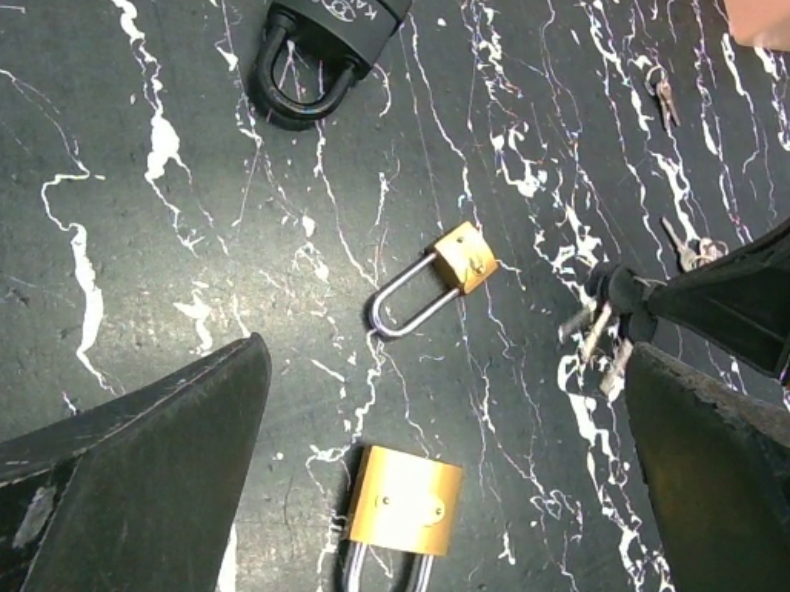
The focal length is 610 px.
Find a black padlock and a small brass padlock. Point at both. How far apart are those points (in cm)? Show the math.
Black padlock: at (340, 5), depth ≈ 27.5 cm
Small brass padlock: at (404, 500), depth ≈ 25.7 cm
Difference in the image plane ≈ 22.2 cm
Depth difference = 27.5 − 25.7 = 1.8 cm
Straight-line distance = √(difference in the image plane² + depth difference²) = √(22.2² + 1.8²) = 22.3 cm
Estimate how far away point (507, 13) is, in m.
0.364
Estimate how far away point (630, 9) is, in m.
0.425
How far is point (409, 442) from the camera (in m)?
0.281
